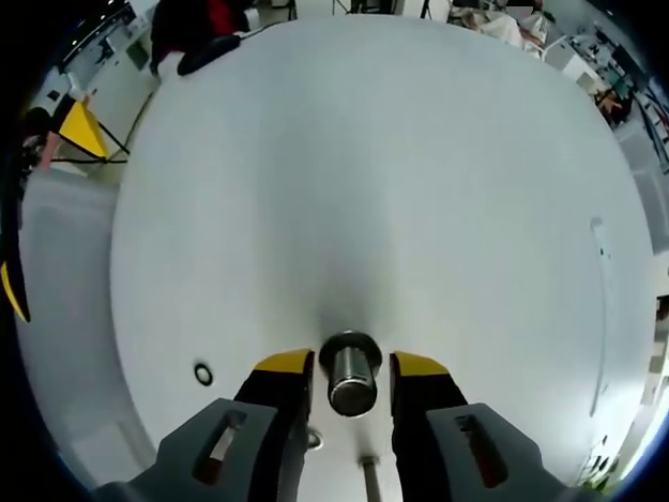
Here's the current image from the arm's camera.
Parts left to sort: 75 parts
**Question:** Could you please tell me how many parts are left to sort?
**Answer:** 75 parts

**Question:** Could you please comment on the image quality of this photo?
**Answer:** Slightly blurry, with fisheye distortion and dark corners

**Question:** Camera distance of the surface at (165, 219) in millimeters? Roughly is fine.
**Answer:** 162

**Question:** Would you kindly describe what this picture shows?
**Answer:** A gripper with two yellow-tipped fingers is positioned around a shiny metal cylindrical part over a white table, with a few other small parts nearby and a cluttered room in the background.

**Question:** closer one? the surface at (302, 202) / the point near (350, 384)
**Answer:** point near (350, 384)

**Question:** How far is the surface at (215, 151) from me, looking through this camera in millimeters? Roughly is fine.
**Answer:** 172

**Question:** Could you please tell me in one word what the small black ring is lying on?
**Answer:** Table

